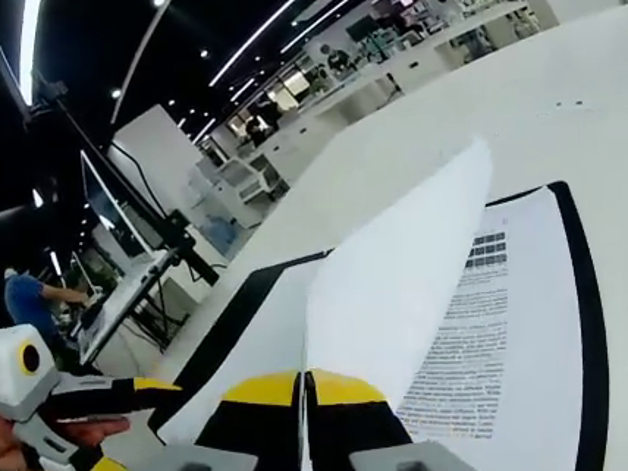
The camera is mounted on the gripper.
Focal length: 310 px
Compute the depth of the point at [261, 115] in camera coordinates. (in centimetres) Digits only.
491.3

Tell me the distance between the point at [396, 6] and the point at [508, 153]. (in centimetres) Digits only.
492.3

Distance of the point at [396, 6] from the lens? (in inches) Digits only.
145.2

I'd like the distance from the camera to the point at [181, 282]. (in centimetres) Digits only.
188.7

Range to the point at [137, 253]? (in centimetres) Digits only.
58.4

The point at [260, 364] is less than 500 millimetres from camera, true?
yep

